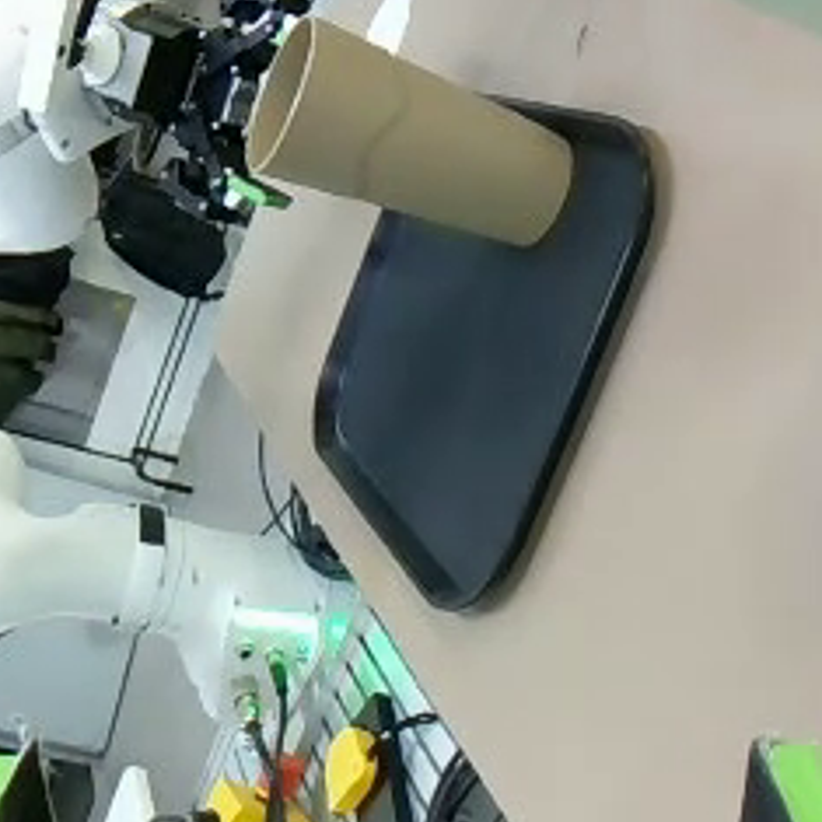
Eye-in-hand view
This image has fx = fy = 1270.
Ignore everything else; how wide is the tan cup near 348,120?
Approximately 2.8 inches

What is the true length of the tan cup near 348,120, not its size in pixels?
Approximately 6.6 inches

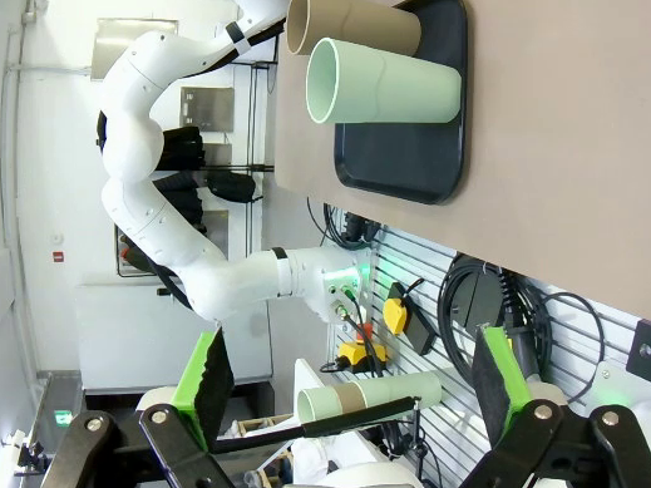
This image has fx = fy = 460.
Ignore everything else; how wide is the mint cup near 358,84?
Approximately 2.9 inches

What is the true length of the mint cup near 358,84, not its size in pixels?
Approximately 6.7 inches

